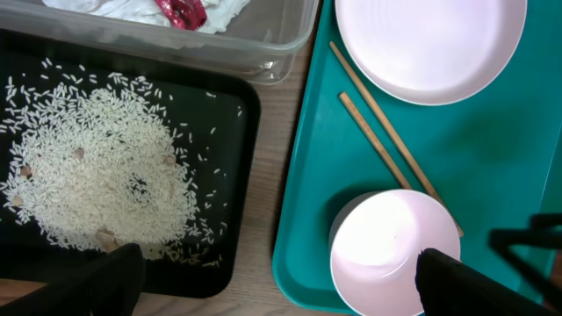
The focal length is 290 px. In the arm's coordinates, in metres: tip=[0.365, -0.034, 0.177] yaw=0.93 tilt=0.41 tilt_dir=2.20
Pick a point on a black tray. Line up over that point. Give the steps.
Black tray: at (33, 262)
Spot straight below the gripper: (256, 180)
Gap right in the picture ≈ -0.195 m
Gap up in the picture ≈ -0.071 m
Picture right, in the arm's axes = (cos(yaw), sin(yaw)) = (cos(0.93), sin(0.93)) = (0.598, 0.802)
Picture up, in the arm's axes = (-sin(yaw), cos(yaw)) = (-0.802, 0.598)
Move = gap right × picture right + gap up × picture up = -0.195 × (0.598, 0.802) + (-0.071) × (-0.802, 0.598) = (-0.060, -0.199) m
New position = tip + move = (0.365, -0.034) + (-0.060, -0.199) = (0.305, -0.233) m
Distance to move = √((-0.060)² + (-0.199)²) = 0.208 m
Lined up before moving (within 0.02 m)? 0.208 ≥ 0.02, so no
